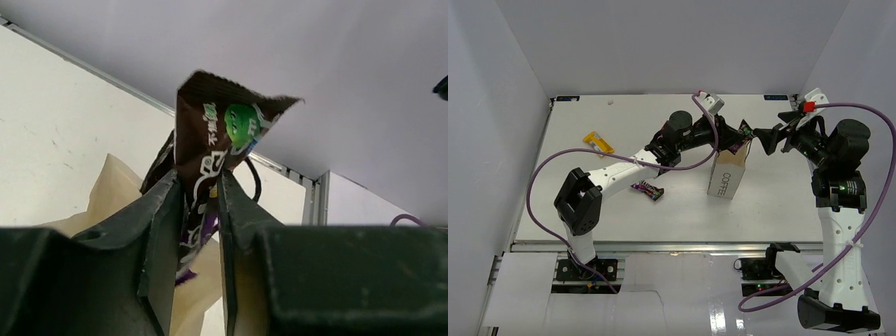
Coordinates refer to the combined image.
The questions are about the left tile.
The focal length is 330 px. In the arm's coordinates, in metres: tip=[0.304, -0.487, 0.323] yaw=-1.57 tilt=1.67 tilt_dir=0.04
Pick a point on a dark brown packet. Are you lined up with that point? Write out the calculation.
Dark brown packet: at (216, 137)
Spot straight below the gripper: (199, 176)
Offset right in the picture ~ -0.005 m (measured parallel to the ground, though from here the point appears right of the landing spot)
Offset up in the picture ~ -0.006 m (measured parallel to the ground, though from here the point appears above the landing spot)
Picture right, in the arm's axes = (cos(yaw), sin(yaw)) = (cos(-1.57), sin(-1.57)) = (0.001, -1.000)
Picture up, in the arm's axes = (-sin(yaw), cos(yaw)) = (1.000, 0.001)
Move = offset right * picture right + offset up * picture up = -0.005 * (0.001, -1.000) + (-0.006) * (1.000, 0.001) = (-0.006, 0.005) m
Target = tip + move = (0.304, -0.487) + (-0.006, 0.005) = (0.298, -0.482) m
Distance to move = sqrt((-0.006)**2 + 0.005**2) = 0.008 m
Lined up (within 0.02 m)? 0.008 < 0.02, so yes
